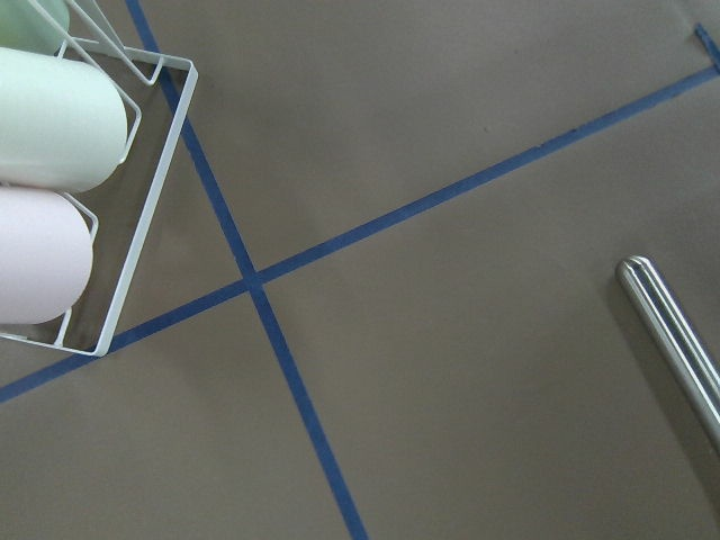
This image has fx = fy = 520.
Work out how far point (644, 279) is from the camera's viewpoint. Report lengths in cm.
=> 35.7 centimeters
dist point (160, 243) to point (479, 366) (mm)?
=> 242 millimeters
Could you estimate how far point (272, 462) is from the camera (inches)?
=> 13.5 inches
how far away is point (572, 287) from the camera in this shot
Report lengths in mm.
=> 369 millimeters
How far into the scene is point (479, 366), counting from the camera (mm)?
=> 357 millimeters
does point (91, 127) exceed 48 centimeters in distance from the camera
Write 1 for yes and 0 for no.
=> 0
